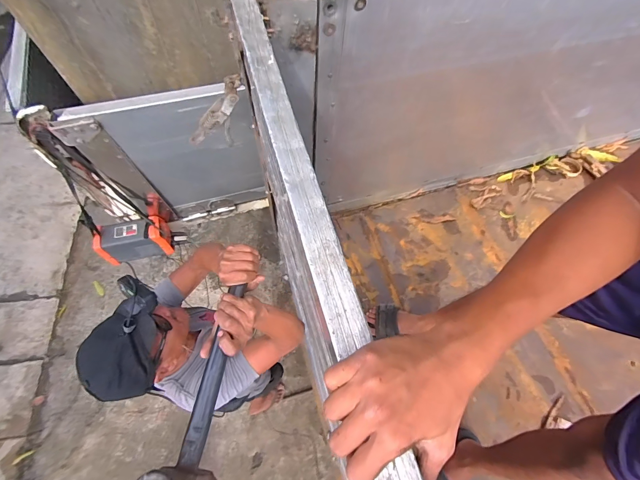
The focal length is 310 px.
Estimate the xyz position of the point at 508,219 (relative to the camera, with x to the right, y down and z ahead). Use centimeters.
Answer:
(73.6, -8.0, 123.3)

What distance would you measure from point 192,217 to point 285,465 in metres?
1.466

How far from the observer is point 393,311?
3.356ft

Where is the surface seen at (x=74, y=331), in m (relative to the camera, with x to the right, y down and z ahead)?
(-1.644, 0.614, 2.107)

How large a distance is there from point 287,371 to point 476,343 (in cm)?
195.1

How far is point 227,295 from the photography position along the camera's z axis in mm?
584

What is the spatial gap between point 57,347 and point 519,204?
9.165 feet

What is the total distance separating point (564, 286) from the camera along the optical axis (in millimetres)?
273

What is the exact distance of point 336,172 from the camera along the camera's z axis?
1010 millimetres

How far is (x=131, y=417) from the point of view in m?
1.866

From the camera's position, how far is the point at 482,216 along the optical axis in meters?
1.241

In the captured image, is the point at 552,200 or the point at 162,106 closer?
the point at 162,106

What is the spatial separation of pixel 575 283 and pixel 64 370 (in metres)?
2.665

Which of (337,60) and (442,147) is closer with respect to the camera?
(337,60)

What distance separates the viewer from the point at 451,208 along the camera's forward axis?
1.258m

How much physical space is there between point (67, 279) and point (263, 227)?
147.3cm

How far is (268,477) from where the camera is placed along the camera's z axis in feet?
5.598

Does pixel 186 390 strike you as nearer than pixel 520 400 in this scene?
Yes

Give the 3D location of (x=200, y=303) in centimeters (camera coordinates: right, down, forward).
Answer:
(-81.7, 43.4, 215.4)

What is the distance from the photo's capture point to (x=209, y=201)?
128.0cm

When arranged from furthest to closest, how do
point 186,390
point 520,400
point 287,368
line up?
1. point 287,368
2. point 520,400
3. point 186,390

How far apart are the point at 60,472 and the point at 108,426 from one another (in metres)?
0.276

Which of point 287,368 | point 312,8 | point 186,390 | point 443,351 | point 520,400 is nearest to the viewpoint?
point 443,351
